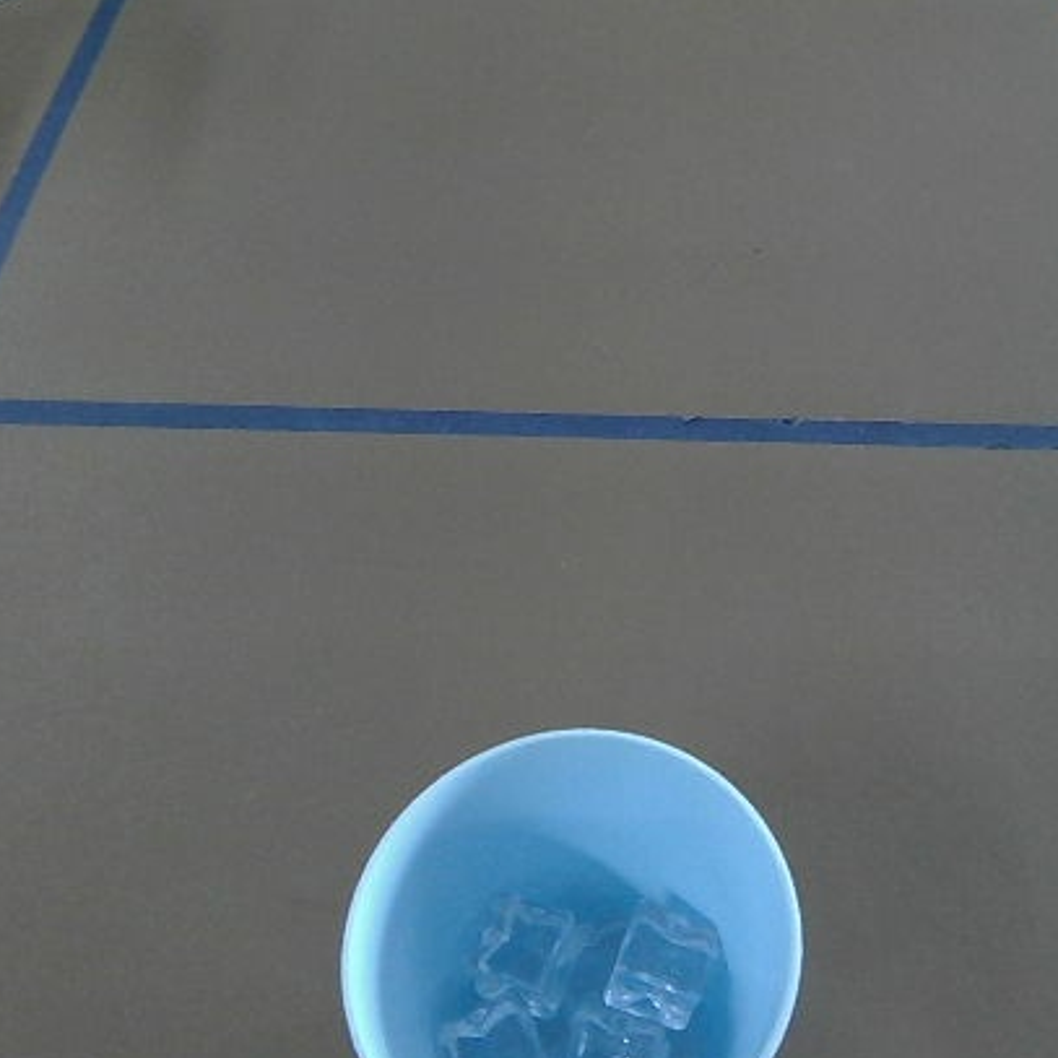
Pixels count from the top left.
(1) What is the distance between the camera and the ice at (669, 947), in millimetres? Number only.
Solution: 254
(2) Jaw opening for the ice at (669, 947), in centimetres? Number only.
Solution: 2.0
